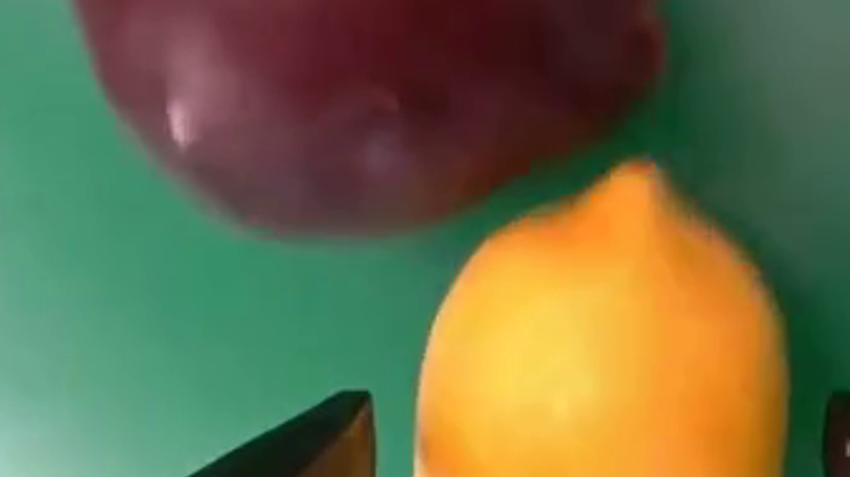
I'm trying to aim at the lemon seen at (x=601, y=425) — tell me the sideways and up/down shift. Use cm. Left by 0.3 centimetres, up by 1.2 centimetres.
